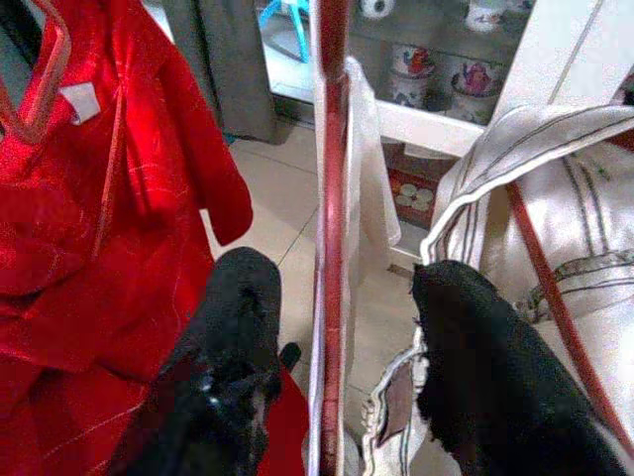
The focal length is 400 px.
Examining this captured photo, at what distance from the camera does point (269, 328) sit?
7.5 cm

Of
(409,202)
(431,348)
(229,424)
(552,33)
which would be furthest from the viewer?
(409,202)

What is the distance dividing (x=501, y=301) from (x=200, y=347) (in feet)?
0.190

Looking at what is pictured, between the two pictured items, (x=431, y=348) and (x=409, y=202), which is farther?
(x=409, y=202)

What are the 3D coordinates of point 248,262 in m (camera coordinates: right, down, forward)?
(-0.016, 0.006, 0.090)

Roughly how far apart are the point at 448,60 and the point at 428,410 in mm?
704

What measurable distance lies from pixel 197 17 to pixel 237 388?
1.123 m

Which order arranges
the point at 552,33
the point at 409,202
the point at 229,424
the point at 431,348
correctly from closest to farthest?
the point at 229,424, the point at 431,348, the point at 552,33, the point at 409,202

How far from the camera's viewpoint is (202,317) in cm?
7.1

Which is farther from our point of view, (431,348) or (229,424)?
(431,348)

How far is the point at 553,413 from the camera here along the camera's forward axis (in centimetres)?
5.8

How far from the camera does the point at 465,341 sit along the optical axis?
0.246 feet

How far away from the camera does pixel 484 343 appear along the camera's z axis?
0.070m

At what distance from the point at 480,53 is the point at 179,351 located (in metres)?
0.664

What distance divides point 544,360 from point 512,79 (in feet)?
1.770

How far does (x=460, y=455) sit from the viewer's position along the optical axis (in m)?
0.073

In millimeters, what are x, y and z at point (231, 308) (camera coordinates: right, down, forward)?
(-16, 14, 72)

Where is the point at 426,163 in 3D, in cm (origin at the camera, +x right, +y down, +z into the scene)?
(22.1, -14.4, 81.4)

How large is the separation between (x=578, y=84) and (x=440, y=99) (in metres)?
0.252

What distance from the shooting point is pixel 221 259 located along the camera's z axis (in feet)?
0.302

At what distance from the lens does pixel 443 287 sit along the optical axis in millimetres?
88

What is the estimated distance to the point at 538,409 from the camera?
5.9 cm

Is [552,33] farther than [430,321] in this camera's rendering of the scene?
Yes
